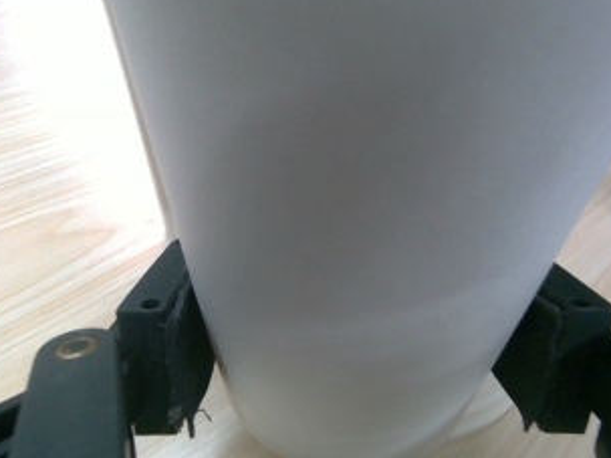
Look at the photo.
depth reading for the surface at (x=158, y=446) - 12.0 centimetres
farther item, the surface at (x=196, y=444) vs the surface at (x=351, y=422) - The surface at (x=196, y=444)
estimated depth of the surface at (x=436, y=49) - 3.5 centimetres
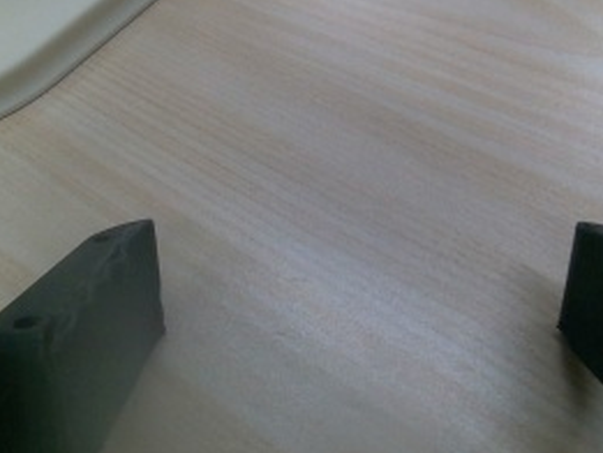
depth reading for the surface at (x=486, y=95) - 13.1 centimetres
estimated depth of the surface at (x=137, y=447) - 9.3 centimetres
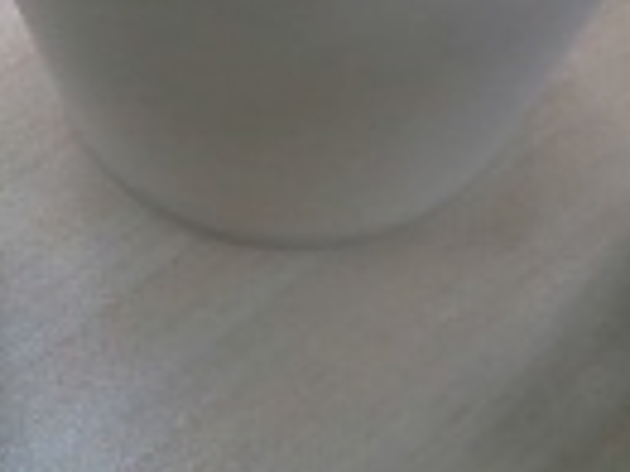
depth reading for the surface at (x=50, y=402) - 10.3 centimetres
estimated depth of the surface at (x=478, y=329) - 10.9 centimetres
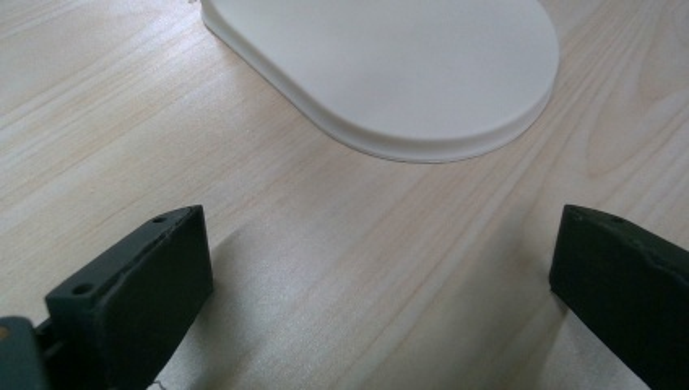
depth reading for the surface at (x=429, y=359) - 9.0 centimetres
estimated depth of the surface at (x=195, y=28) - 14.5 centimetres
